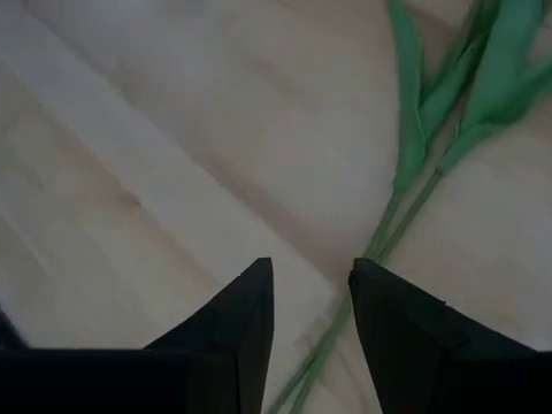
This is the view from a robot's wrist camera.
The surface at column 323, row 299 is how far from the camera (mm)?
~202 mm

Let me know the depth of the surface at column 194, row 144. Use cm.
~23.1 cm

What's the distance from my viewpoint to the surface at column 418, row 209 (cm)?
~18.5 cm

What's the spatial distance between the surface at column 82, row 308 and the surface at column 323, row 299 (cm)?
~17.3 cm

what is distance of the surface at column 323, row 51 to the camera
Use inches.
~8.0 in

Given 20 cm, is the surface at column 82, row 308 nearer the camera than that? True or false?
false

